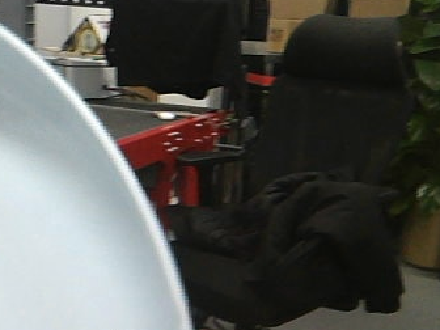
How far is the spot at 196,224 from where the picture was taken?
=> Around 1.93 metres.
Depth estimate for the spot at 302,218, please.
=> 1.63 metres, roughly.
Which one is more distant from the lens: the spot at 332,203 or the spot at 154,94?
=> the spot at 154,94
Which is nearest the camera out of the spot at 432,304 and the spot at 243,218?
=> The spot at 243,218 is closer to the camera.
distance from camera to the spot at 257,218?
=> Depth: 1.87 metres.
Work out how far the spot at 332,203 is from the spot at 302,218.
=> About 0.08 metres apart.
